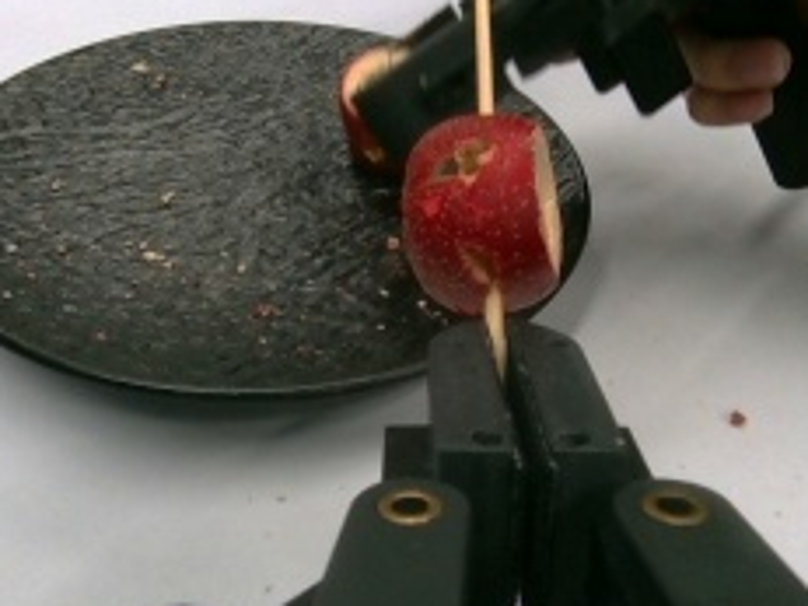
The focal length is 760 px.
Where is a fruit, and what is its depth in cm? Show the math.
Position in the image: (484, 243)
Opposite edges: (482, 117), (482, 310)
Span in the image = 310 − 117 = 193 px
Actual span ≈ 2.4 cm
Depth = focal length × actual span ÷ span in the image = 760 × 2.4 ÷ 193 = 9.5 cm
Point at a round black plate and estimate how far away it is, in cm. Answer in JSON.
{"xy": [155, 229], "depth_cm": 23.5}
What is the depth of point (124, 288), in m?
0.211
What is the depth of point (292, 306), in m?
0.216
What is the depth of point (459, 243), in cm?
9.0
